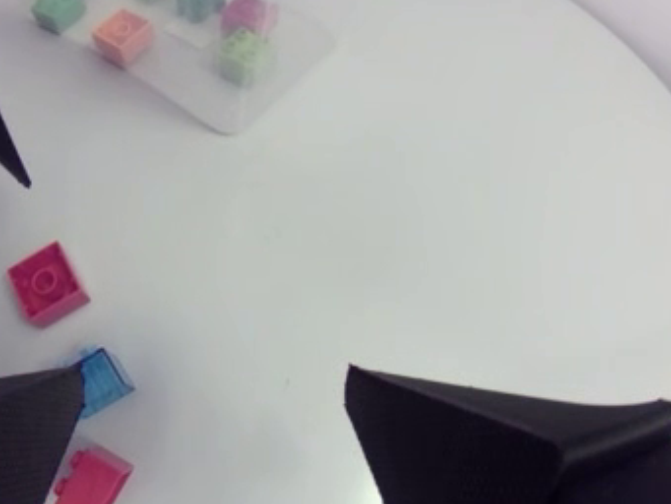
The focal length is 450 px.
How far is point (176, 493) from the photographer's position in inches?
7.23

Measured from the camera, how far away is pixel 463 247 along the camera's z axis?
0.277m

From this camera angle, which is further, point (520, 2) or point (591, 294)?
point (520, 2)

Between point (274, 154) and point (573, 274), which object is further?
point (573, 274)

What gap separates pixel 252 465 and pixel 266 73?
0.807 ft

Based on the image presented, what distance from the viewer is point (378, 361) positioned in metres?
0.236

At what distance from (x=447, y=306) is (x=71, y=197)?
22.9 cm

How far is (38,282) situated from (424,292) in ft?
0.688

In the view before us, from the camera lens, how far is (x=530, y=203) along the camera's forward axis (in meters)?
0.308

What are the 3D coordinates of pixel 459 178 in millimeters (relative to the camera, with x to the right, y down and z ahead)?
(87, -50, 298)

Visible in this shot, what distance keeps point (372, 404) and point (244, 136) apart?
0.209 metres

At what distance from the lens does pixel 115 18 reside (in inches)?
9.68

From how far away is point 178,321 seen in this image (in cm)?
21.5

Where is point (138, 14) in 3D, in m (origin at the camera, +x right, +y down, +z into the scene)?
(-0.115, -0.152, 0.234)

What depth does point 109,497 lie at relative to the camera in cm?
15.0

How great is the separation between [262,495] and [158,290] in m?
0.119

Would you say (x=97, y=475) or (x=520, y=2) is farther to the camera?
(x=520, y=2)

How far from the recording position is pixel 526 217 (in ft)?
0.991

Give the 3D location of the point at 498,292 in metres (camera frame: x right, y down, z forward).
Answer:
(0.106, 0.024, 0.273)

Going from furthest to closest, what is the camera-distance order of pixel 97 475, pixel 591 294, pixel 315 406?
1. pixel 591 294
2. pixel 315 406
3. pixel 97 475

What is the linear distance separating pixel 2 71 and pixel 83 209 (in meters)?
0.151

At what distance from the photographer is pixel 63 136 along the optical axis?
0.778 ft

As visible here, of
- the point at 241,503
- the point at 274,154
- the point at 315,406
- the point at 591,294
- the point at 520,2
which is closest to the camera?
the point at 241,503
